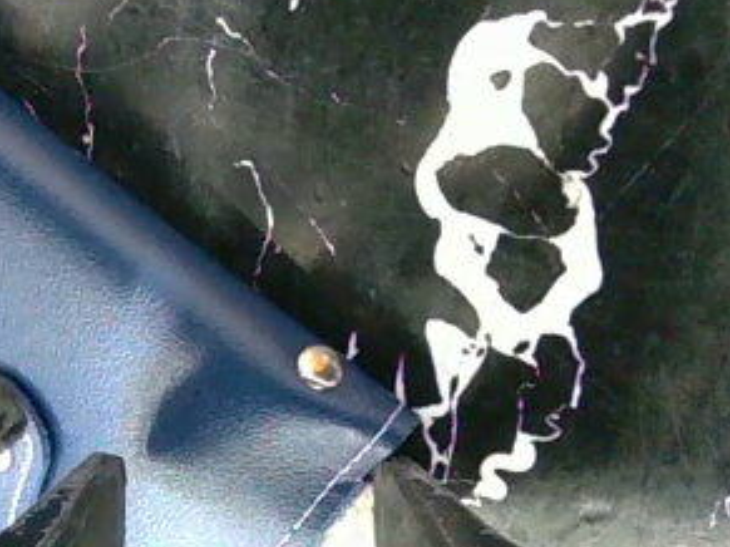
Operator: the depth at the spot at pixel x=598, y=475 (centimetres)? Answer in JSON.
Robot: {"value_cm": 13.5}
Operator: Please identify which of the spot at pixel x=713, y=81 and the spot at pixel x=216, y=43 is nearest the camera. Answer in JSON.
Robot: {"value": "spot at pixel x=713, y=81"}
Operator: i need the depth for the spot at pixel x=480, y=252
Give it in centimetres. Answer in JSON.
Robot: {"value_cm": 13.0}
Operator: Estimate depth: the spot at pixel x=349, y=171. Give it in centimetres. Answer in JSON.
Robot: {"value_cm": 13.5}
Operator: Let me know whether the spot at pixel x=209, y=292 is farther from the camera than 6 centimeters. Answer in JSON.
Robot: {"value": true}
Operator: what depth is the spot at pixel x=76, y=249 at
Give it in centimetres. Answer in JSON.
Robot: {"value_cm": 14.3}
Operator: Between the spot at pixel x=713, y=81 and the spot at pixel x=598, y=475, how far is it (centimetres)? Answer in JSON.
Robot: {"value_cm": 5.4}
